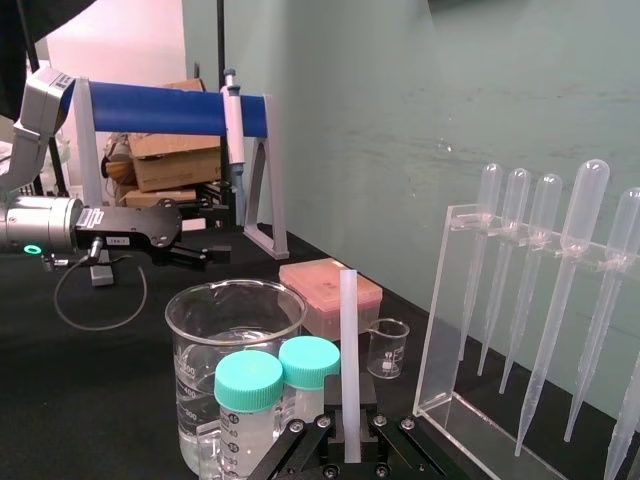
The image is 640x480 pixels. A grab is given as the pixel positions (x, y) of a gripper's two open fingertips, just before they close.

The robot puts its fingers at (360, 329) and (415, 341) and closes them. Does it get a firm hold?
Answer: No

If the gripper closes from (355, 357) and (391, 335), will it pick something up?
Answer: Yes

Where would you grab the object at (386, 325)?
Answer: [[355, 346], [415, 357]]

